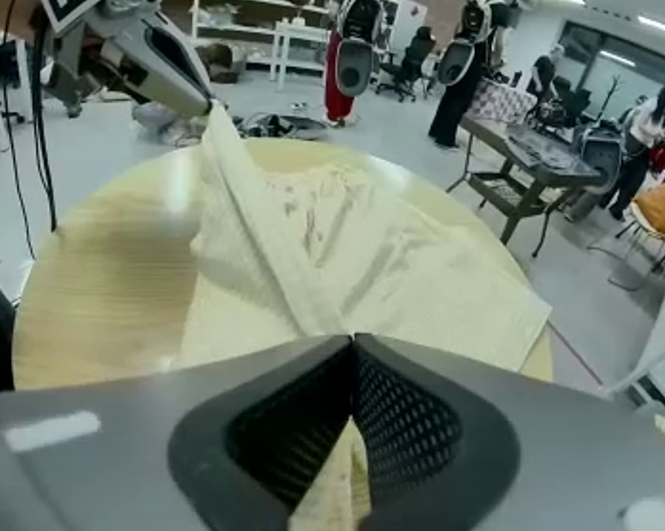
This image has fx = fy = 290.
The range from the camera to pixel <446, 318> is 0.29m.
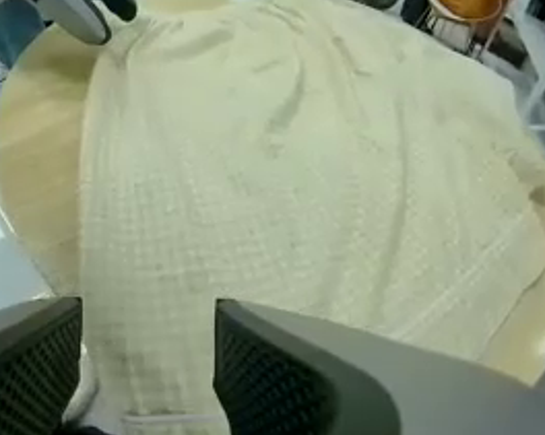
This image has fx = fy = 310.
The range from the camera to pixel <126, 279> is 0.14m.
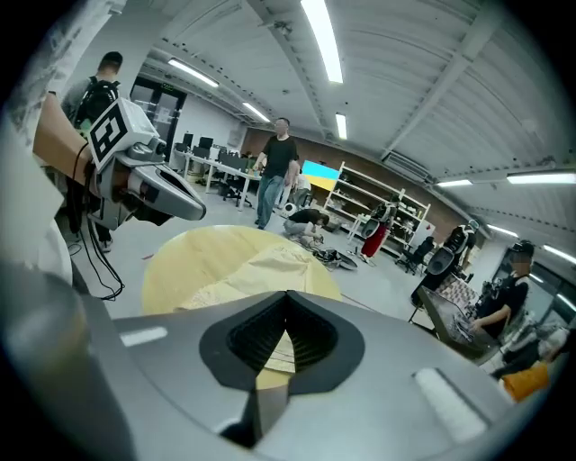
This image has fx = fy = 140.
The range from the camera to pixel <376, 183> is 3.69m.
